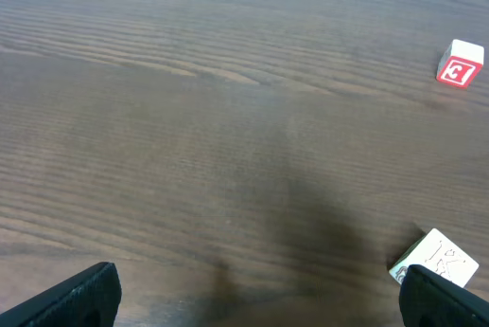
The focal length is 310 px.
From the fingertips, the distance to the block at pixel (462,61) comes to 307 millimetres.
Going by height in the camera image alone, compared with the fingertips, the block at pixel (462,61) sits higher.
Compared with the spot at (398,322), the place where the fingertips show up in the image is higher.
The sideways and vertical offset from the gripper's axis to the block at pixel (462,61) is 194 millimetres right and 39 millimetres up.
